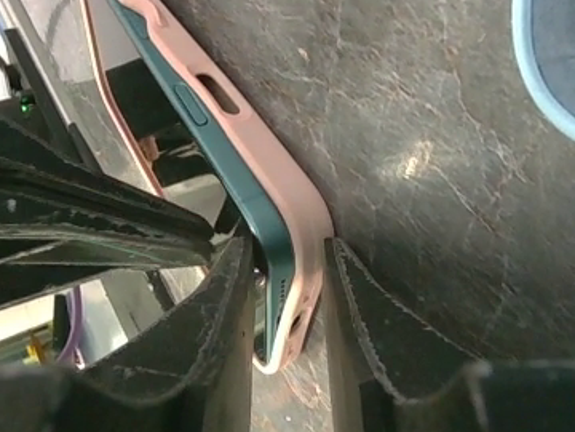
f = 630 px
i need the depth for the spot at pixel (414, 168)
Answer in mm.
The spot at pixel (414, 168) sits 117 millimetres from the camera.
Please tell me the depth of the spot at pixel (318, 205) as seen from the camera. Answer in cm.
The spot at pixel (318, 205) appears at a camera distance of 14.9 centimetres.
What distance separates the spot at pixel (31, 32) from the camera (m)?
The spot at pixel (31, 32) sits 0.461 metres from the camera.
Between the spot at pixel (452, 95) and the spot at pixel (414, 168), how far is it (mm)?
In the real scene, the spot at pixel (414, 168) and the spot at pixel (452, 95) are separated by 19 millimetres, point to point.
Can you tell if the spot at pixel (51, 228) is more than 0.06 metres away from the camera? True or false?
True.
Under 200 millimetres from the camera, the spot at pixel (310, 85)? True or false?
True.
